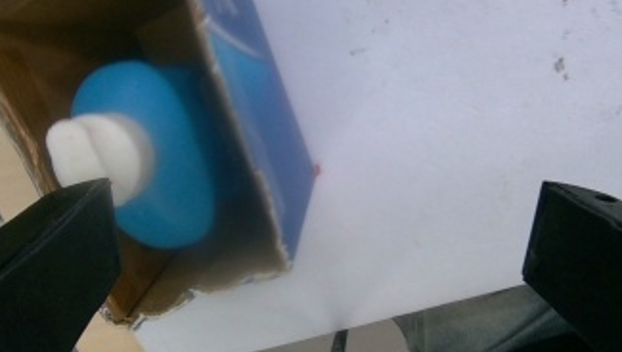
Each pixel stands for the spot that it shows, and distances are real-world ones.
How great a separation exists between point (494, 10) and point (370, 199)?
161 mm

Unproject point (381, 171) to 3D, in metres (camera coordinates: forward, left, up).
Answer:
(0.332, -0.055, 0.004)

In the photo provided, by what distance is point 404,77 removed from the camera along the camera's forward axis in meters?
0.31

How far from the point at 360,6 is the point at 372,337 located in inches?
38.78

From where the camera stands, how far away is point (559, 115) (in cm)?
31.4

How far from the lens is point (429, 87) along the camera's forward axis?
0.31 metres

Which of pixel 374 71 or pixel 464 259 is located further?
pixel 464 259

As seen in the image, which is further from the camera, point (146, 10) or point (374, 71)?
point (374, 71)

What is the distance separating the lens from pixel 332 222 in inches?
13.62

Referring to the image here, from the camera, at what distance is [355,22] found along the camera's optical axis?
0.999 ft

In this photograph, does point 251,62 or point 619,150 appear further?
point 619,150

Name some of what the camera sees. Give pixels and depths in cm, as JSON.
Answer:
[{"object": "white cap", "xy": [136, 165], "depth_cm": 13.5}]

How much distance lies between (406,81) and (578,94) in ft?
0.40

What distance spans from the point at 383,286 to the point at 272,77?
0.654 ft

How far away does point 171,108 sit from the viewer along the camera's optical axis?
16.1 centimetres

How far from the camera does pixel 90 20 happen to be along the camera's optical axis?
227mm

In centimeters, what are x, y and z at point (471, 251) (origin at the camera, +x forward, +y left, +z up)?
(34.6, -12.9, -6.1)

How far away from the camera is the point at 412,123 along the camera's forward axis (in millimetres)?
321
